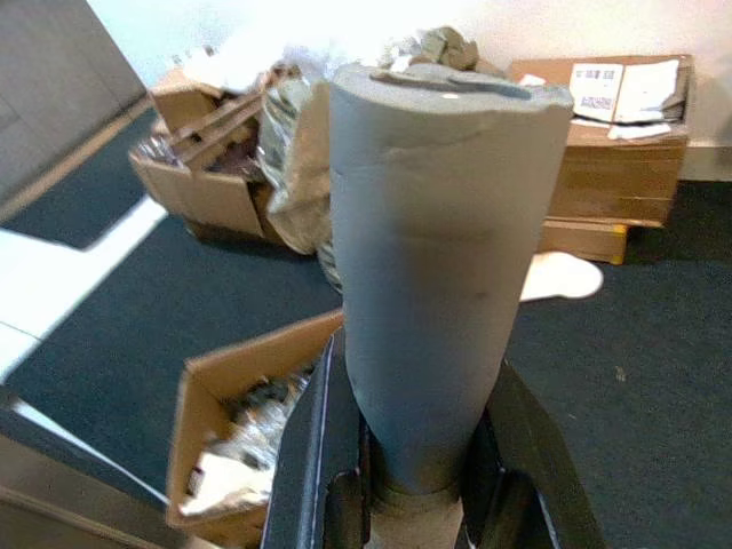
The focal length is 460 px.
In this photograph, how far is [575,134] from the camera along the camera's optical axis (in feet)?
3.01

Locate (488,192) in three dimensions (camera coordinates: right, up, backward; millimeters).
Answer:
(16, 10, -61)

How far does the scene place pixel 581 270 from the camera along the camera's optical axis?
1020 mm

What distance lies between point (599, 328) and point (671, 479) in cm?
29.1

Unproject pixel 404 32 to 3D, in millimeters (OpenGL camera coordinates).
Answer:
(88, 537, -1047)

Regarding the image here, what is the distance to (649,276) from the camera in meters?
0.97

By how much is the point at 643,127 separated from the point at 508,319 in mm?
1021

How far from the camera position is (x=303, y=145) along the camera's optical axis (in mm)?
875

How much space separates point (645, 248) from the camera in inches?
40.32

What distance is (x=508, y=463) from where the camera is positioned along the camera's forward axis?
6.4cm

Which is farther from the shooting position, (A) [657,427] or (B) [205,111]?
(B) [205,111]

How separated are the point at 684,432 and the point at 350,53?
1018mm

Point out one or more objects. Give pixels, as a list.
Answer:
- grey broom handle (442, 263)

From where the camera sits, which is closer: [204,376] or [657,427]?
[657,427]

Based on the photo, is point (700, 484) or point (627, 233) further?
point (627, 233)

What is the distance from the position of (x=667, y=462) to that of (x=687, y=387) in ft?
0.48

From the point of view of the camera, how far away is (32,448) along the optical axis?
600 mm

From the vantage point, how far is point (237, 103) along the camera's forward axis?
114.5cm
